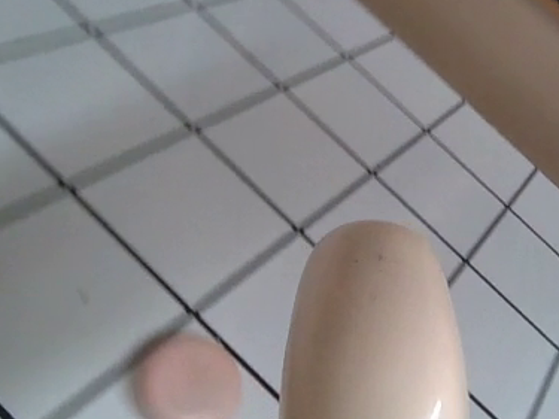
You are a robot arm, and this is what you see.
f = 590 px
(1) I want to know how far the charging case seen at x=373, y=355 is from the camera. Answer in millimetres.
Solution: Approx. 62 mm.
(2) What is the distance between the camera and the disc seen at x=187, y=380? Answer in millimetres.
Solution: Approx. 281 mm.
(3) Depth estimate for point x=255, y=140, please. Answer in millimetres.
Solution: Approx. 431 mm.
